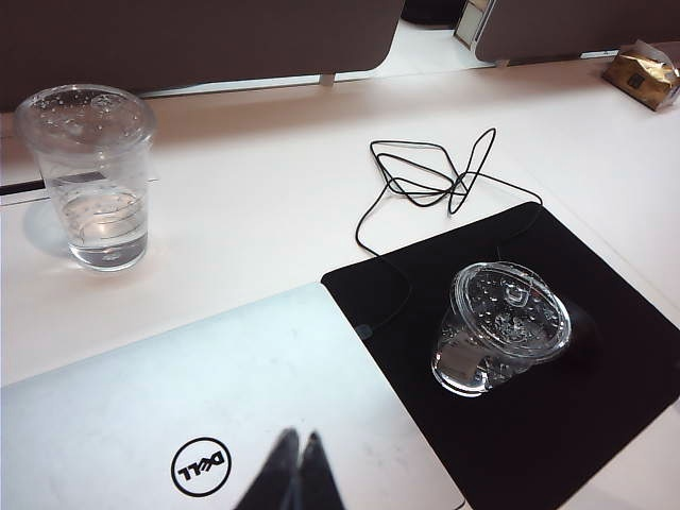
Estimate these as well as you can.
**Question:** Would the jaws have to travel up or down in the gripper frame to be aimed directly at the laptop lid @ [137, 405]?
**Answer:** In the gripper's frame, pointing straight at the laptop lid @ [137, 405] requires the gripper to move down.

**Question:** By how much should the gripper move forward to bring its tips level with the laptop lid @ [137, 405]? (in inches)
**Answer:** Close to 7.6 in.

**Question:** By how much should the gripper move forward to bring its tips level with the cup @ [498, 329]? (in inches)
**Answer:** Close to 9.2 in.

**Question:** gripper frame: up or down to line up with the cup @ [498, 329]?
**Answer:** In the gripper frame, the vertical direction toward the cup @ [498, 329] is down.

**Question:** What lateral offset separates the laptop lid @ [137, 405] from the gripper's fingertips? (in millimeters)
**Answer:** 149 mm to the left to line up with the laptop lid @ [137, 405].

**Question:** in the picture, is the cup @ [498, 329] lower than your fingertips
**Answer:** No.

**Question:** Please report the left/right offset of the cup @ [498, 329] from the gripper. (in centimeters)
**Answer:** From here, 12.2 cm to the right.

